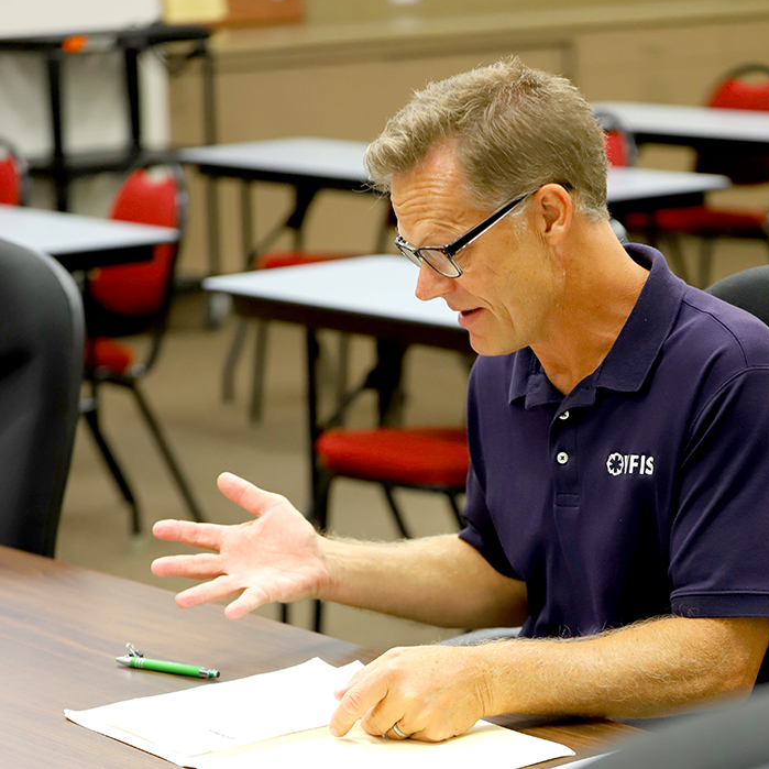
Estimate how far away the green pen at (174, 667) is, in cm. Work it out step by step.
Opposite edges: (126, 648), (219, 677)
Physical size parallel to the image plane ≈ 9.5 cm
Apparent size = √((219 − 126)² + (677 − 648)²) = 97 px
Focal length ≈ 3280 px
Distance = focal length × physical size / apparent size = 3280 × 9.5 / 97 = 321.2 cm
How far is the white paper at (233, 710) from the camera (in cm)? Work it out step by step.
Opposite edges: (73, 722), (360, 661)
Physical size parallel to the image plane ≈ 27.6 cm
Apparent size = √((360 − 73)² + (722 − 661)²) = 293 px
Distance = focal length × physical size / apparent size = 3280 × 27.6 / 293 = 309.0 cm
